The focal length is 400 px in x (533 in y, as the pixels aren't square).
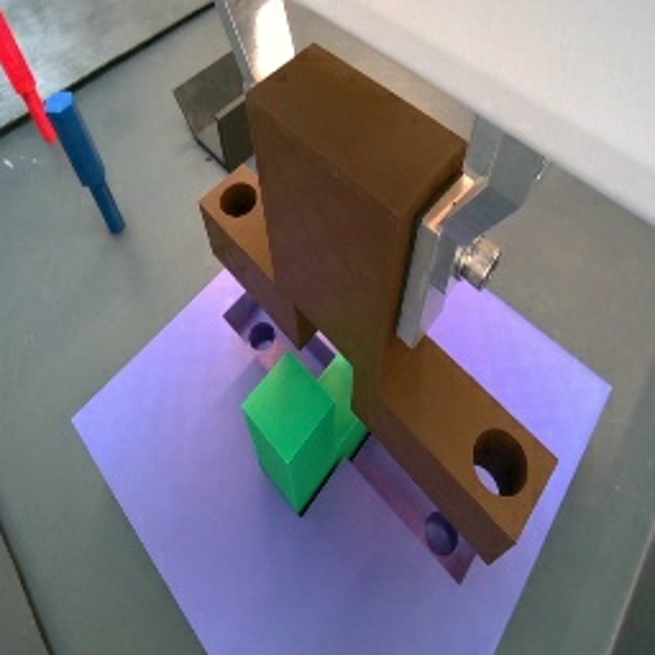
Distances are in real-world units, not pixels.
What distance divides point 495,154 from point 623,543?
0.839ft

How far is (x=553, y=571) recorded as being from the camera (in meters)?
0.24

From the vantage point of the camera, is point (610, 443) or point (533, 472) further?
point (610, 443)

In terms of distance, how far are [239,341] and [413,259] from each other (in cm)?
16.1

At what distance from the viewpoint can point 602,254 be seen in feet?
1.15

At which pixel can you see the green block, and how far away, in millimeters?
(298, 420), 175 millimeters

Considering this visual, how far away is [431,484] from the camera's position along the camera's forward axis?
0.17m

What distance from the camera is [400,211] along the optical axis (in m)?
0.11

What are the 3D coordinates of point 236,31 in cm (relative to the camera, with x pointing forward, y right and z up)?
(13.1, -2.7, 7.4)

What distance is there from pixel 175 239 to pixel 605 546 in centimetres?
37.7

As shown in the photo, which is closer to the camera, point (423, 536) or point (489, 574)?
point (489, 574)

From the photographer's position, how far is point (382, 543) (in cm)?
20.4

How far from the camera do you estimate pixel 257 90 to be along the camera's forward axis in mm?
132

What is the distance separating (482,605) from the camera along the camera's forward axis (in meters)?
0.19

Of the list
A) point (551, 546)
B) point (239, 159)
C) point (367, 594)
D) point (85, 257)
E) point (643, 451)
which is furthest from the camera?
point (239, 159)

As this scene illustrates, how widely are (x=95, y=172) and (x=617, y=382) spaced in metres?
0.43

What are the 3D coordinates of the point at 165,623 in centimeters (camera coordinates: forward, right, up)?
(23.9, -9.3, -13.3)

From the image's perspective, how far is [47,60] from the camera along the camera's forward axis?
18.34 inches
